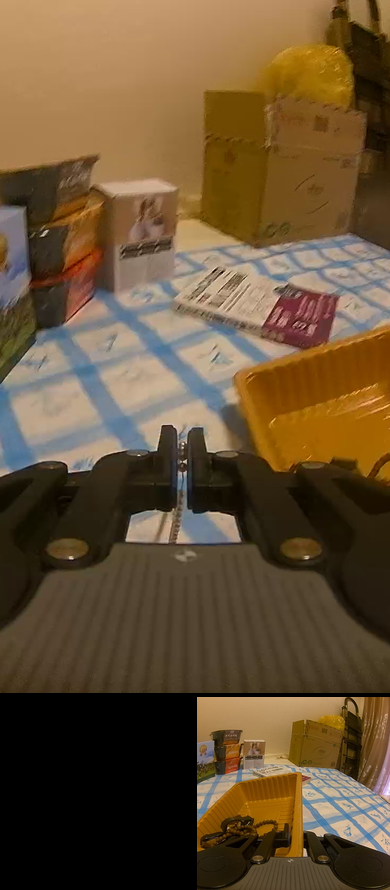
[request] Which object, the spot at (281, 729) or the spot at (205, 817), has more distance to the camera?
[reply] The spot at (281, 729)
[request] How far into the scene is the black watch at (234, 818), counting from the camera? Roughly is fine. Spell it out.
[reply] Eighteen centimetres
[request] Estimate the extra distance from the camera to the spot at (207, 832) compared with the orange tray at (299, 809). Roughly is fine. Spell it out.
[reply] Two centimetres
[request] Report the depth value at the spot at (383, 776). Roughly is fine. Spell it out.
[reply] One hundred eleven centimetres
